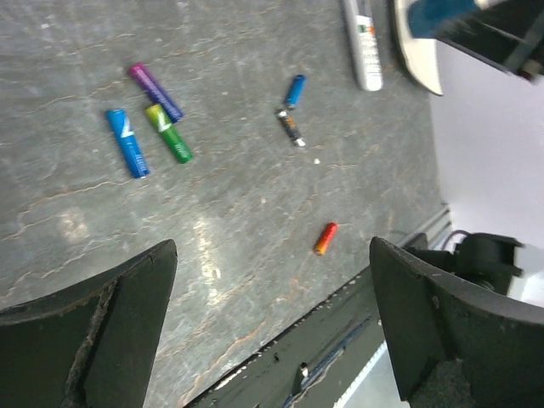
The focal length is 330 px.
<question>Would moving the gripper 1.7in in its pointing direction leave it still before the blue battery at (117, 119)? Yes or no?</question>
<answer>yes</answer>
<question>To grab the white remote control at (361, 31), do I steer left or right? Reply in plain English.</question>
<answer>From the hand's current position, the white remote control at (361, 31) is to the right.</answer>
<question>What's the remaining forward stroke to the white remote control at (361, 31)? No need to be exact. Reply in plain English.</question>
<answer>The approach-axis offset between the TCP and the white remote control at (361, 31) is 14in.</answer>
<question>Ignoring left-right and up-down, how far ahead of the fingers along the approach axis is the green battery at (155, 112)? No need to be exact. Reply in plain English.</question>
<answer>The fingertips would draw even with the green battery at (155, 112) after a forward move of 4in.</answer>
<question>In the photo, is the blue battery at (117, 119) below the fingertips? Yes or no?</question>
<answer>No.</answer>
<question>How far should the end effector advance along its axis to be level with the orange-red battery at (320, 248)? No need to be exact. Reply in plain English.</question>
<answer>The approach depth from the fingertips to the orange-red battery at (320, 248) is about 4in.</answer>
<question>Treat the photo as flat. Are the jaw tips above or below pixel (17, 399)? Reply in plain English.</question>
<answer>The jaw tips appear above pixel (17, 399) in the photo.</answer>
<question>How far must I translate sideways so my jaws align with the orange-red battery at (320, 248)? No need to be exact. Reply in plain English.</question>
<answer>Lining my fingers up with the orange-red battery at (320, 248) takes a sideways move of 2in to the right.</answer>
